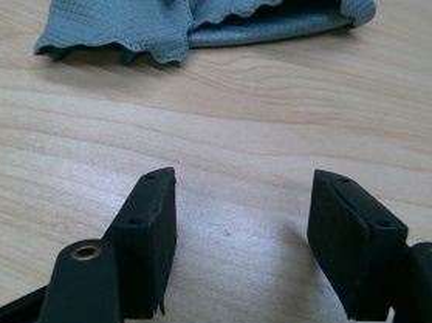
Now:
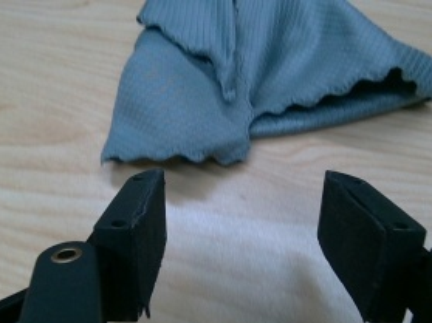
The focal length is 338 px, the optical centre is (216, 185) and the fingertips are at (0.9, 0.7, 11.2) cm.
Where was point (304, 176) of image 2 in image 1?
[238, 82]
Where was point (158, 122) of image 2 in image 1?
[95, 12]
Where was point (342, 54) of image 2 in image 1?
out of view
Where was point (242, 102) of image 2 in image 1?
[182, 7]
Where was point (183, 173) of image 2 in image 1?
[120, 73]
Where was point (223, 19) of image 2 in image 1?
out of view
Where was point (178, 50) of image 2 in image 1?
out of view
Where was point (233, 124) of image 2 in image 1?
[172, 25]
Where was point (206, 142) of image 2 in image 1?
[144, 36]
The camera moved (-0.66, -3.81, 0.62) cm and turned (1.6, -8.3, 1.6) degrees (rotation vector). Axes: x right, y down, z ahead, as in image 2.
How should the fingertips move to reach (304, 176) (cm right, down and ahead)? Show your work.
Match in image 1: (238, 82)
Lens distortion: small
With the camera's turn undone = (238, 82) rotated by (-1.6, 8.3, -1.6) degrees = (285, 89)
Disparity in y = 89 − 176 = -87 px
Pixels from centre = 89 − 185 = -96 px
Depth = (focal length × move down − pixels from centre × move ahead) / disparity = (338 × (-3.81) − (-96) × 0.62) / (-87) = (-1287.78 − (-59.52)) / (-87) = -1228.26 / (-87) = 14.1 cm
Right of the camera = (x − centre x) × depth / focal length = (304 − 216) × 14.1 / 338 = 3.7 cm
Down from the camera = (y − centre y) × depth / focal length = (176 − 185) × 14.1 / 338 = -0.4 cm
Offset = (right, down, depth) − fingertips = (3.7, -0.4, 14.1) − (0.9, 0.7, 11.2) = (2.8, -1.1, 2.9) cm
Between the fingers? no
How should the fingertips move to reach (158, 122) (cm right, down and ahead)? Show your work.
Match in image 1: (95, 12)
Lens distortion: small
With the camera's turn undone = (95, 12) rotated by (-1.6, 8.3, -1.6) degrees = (145, 33)
Disparity in y = 33 − 122 = -89 px
Pixels from centre = 33 − 185 = -152 px
Depth = (focal length × move down − pixels from centre × move ahead) / disparity = (338 × (-3.81) − (-152) × 0.62) / (-89) = (-1287.78 − (-94.24)) / (-89) = -1193.54 / (-89) = 13.4 cm
Right of the camera = (x − centre x) × depth / focal length = (158 − 216) × 13.4 / 338 = -2.3 cm
Down from the camera = (y − centre y) × depth / focal length = (122 − 185) × 13.4 / 338 = -2.5 cm
Offset = (right, down, depth) − fingertips = (-2.3, -2.5, 13.4) − (0.9, 0.7, 11.2) = (-3.2, -3.2, 2.2) cm
Between the fingers? no
